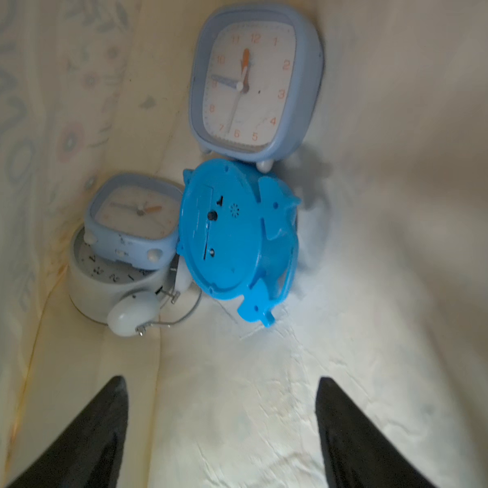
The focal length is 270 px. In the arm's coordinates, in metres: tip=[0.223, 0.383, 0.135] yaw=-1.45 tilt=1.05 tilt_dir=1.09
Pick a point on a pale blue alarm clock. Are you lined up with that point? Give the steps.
Pale blue alarm clock: at (258, 51)
Going straight down, the gripper lands at: (383, 338)
Gap right in the picture: about -0.056 m
Gap up in the picture: about 0.176 m
Picture right, in the arm's axes = (cos(yaw), sin(yaw)) = (cos(-1.45), sin(-1.45)) = (0.121, -0.993)
Picture up, in the arm's axes = (-sin(yaw), cos(yaw)) = (0.993, 0.121)
Move = gap right * picture right + gap up * picture up = -0.056 * (0.121, -0.993) + 0.176 * (0.993, 0.121) = (0.168, 0.077) m
New position = tip + move = (0.223, 0.383) + (0.168, 0.077) = (0.391, 0.460) m
Length of the move = sqrt(0.168^2 + 0.077^2) = 0.185 m
Lined up (within 0.02 m)? 0.185 >= 0.02, so no
